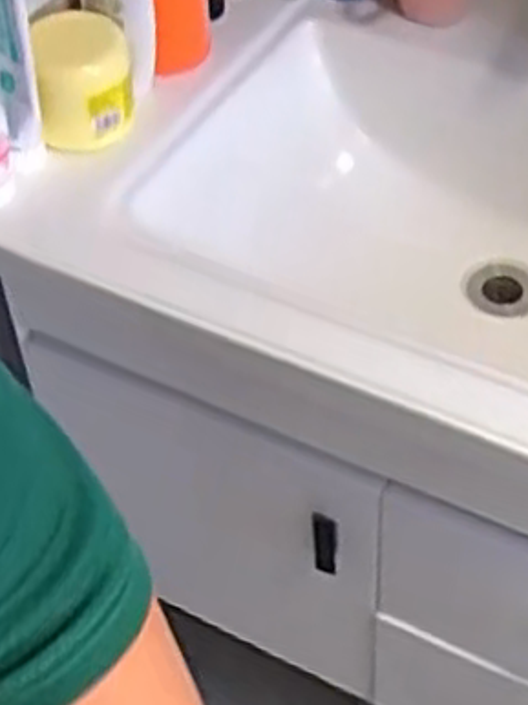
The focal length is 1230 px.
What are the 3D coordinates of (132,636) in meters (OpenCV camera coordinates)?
(-0.039, 0.083, 0.369)

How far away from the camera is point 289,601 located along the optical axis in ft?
3.373

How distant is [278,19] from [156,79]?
6.39 inches

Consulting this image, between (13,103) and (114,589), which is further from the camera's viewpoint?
(13,103)

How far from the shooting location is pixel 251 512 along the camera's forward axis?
38.24 inches

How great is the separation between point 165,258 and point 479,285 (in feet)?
1.009

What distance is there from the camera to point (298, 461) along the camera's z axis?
906 mm

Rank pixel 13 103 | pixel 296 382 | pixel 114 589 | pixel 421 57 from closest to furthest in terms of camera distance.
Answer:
pixel 114 589 → pixel 296 382 → pixel 13 103 → pixel 421 57

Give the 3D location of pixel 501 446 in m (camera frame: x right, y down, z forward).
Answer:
(0.143, 0.056, 0.739)

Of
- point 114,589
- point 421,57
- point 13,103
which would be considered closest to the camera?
point 114,589

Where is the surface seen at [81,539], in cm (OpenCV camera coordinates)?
(-5.2, 5.4, 36.0)

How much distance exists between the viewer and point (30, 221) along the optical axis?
88.7 centimetres

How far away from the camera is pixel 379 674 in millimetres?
1059

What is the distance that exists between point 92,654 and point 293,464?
1.814 ft

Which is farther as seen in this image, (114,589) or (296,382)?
(296,382)

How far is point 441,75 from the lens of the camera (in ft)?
3.457

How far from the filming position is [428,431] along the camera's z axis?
76.7cm

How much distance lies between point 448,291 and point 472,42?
0.213 metres

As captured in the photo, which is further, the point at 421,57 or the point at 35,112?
the point at 421,57

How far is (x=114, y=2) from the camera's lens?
3.050 feet

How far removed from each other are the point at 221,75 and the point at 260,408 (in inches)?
13.15

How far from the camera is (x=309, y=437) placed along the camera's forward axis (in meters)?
0.867

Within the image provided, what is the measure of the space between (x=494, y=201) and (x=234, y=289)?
32.9 centimetres
